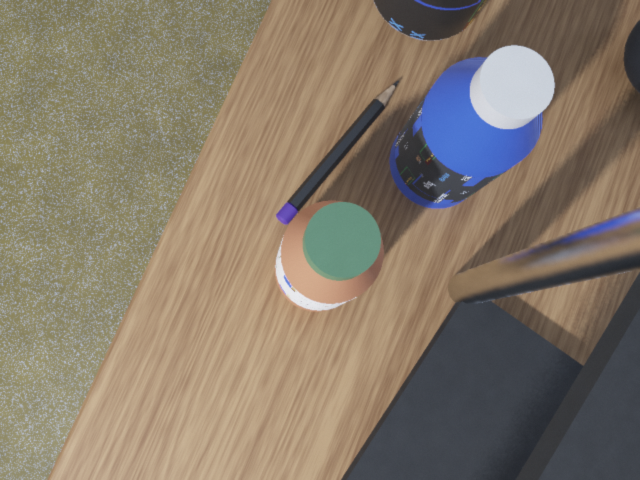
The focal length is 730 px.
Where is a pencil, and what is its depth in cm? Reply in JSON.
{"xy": [334, 157], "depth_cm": 39.2}
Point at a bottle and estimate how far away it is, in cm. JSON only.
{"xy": [472, 126], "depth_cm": 30.1}
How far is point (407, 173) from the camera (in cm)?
37.4
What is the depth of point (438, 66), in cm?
41.4
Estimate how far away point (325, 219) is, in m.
0.28
